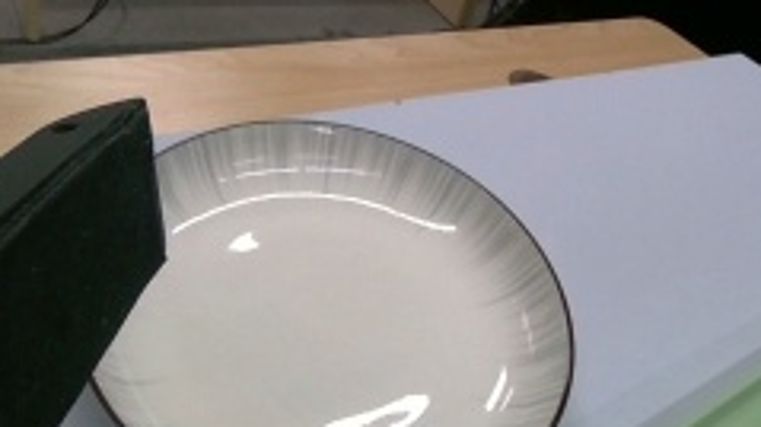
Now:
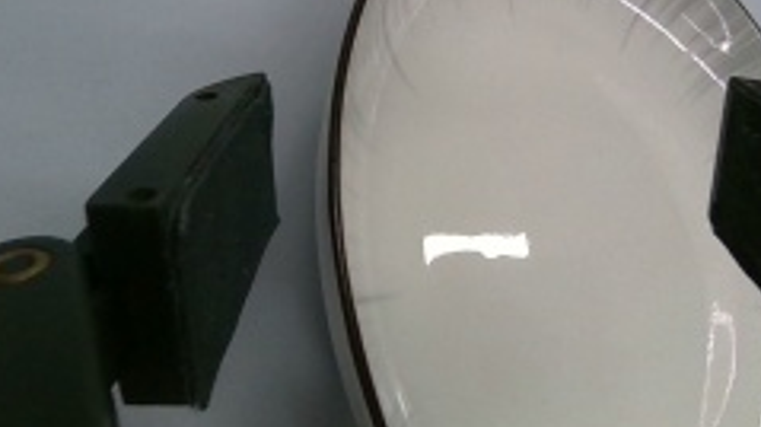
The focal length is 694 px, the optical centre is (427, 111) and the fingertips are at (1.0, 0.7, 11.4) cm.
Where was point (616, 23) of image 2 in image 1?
[313, 183]
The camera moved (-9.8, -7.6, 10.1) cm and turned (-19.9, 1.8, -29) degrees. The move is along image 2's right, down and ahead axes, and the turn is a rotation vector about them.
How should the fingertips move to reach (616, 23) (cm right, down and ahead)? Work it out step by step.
Same point in image 1: (313, 183)
Lens distortion: small
Without the rotation = (313, 183) rotated by (19.9, -1.8, 29) degrees = (327, -126)
Parallax in x = 327 - 616 = -289 px
Pixels from centre = 327 - 427 = -100 px
Depth = (focal length * move right - pixels from centre * move ahead) / parallax = (694 * (-9.8) - (-100) * 10.1) / (-289) = (-6801.2 - (-1010)) / (-289) = -5791.2 / (-289) = 20.0 cm
Right of the camera = (x - centre x) * depth / focal length = (616 - 427) * 20.0 / 694 = 5.4 cm
Down from the camera = (y - centre y) * depth / focal length = (23 - 111) * 20.0 / 694 = -2.5 cm
Offset = (right, down, depth) - fingertips = (5.4, -2.5, 20.0) - (1.0, 0.7, 11.4) = (4.4, -3.2, 8.6) cm
If I closed now, would that point be between the fingertips? no
